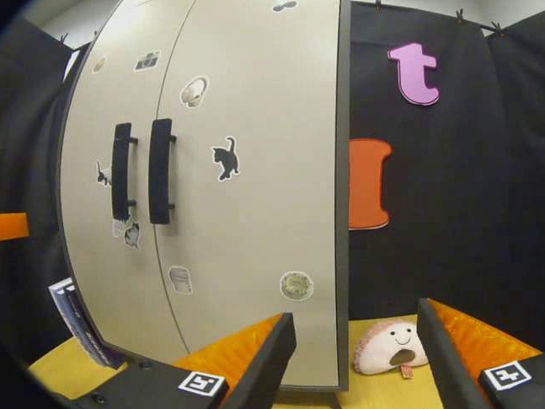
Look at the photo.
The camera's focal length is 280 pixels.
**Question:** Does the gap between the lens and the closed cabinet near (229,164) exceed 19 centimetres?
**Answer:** Yes.

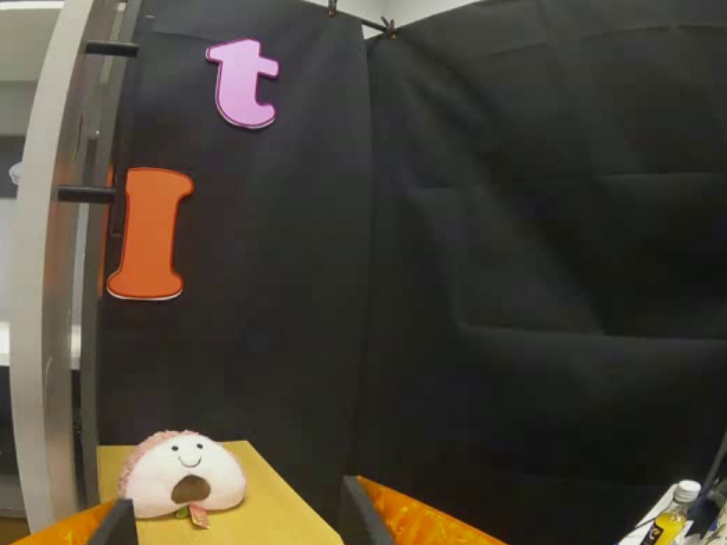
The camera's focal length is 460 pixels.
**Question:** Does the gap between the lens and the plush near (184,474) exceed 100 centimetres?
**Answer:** No.

